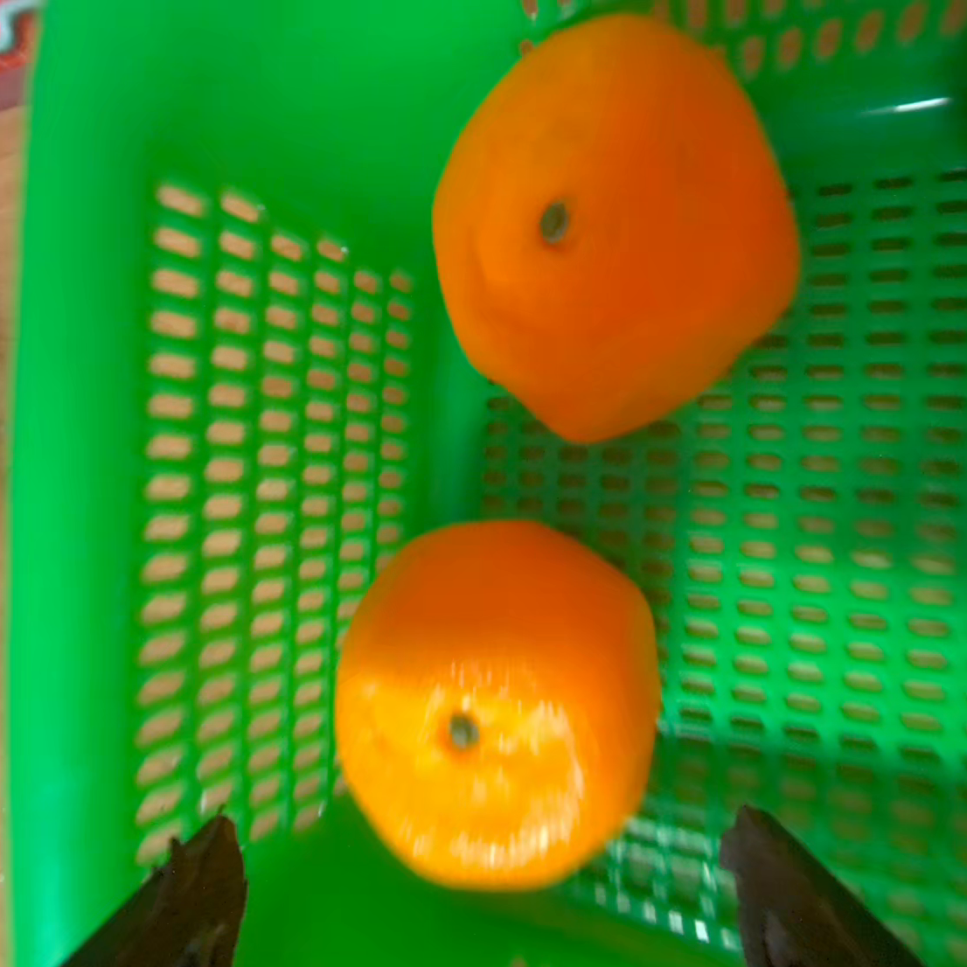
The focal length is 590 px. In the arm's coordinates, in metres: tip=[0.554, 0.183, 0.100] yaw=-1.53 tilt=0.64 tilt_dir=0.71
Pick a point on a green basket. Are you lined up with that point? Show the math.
Green basket: pixel (843, 522)
Going straight down, the gripper lands at: (521, 795)
Error right in the picture ≈ 0.059 m
Error up in the picture ≈ 0.049 m
Picture right, in the arm's axes = (cos(yaw), sin(yaw)) = (cos(-1.53), sin(-1.53)) = (0.041, -0.999)
Picture up, in the arm's axes = (-sin(yaw), cos(yaw)) = (0.999, 0.041)
Move = error right * picture right + error up * picture up = 0.059 * (0.041, -0.999) + 0.049 * (0.999, 0.041) = (0.051, -0.057) m
New position = tip + move = (0.554, 0.183) + (0.051, -0.057) = (0.605, 0.126) m
Length of the move = sqrt(0.051^2 + (-0.057)^2) = 0.076 m
Lined up (within 0.02 m)? 0.076 >= 0.02, so no
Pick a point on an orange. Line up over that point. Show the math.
Orange: pixel (499, 671)
Going straight down, the gripper lands at: (521, 795)
Error right in the picture ≈ -0.003 m
Error up in the picture ≈ 0.022 m
Picture right, in the arm's axes = (cos(yaw), sin(yaw)) = (cos(-1.53), sin(-1.53)) = (0.041, -0.999)
Picture up, in the arm's axes = (-sin(yaw), cos(yaw)) = (0.999, 0.041)
Move = error right * picture right + error up * picture up = -0.003 * (0.041, -0.999) + 0.022 * (0.999, 0.041) = (0.022, 0.004) m
New position = tip + move = (0.554, 0.183) + (0.022, 0.004) = (0.576, 0.187) m
Length of the move = sqrt(0.022^2 + 0.004^2) = 0.022 m
Lined up before moving (within 0.02 m)? 0.022 >= 0.02, so no
